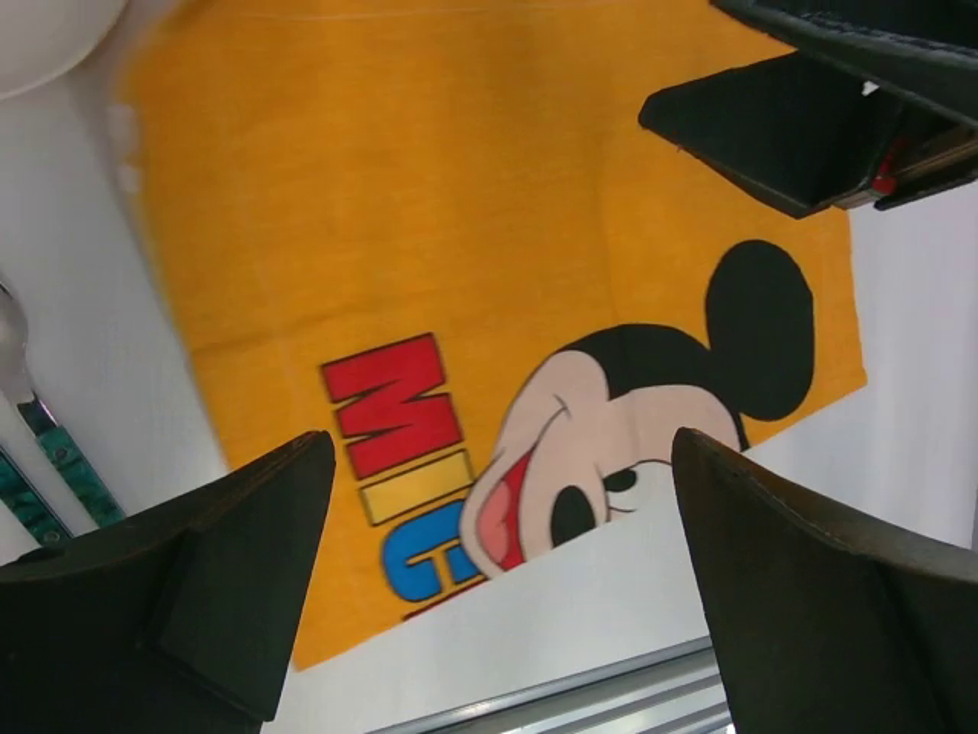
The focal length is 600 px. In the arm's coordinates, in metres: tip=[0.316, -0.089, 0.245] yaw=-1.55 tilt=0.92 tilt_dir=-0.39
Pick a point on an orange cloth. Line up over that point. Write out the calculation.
Orange cloth: pixel (375, 175)
Spot straight below the gripper: (324, 383)
Offset right in the image: about 0.031 m
Offset up in the image: about 0.123 m
Image right, in the arm's axes = (cos(yaw), sin(yaw)) = (cos(-1.55), sin(-1.55)) = (0.021, -1.000)
Image up, in the arm's axes = (-sin(yaw), cos(yaw)) = (1.000, 0.021)
Move = offset right * image right + offset up * image up = 0.031 * (0.021, -1.000) + 0.123 * (1.000, 0.021) = (0.124, -0.028) m
New position = tip + move = (0.316, -0.089) + (0.124, -0.028) = (0.440, -0.117) m
Distance to move = sqrt(0.124^2 + (-0.028)^2) = 0.127 m
Lined up before the move (within 0.02 m)? 0.127 >= 0.02, so no
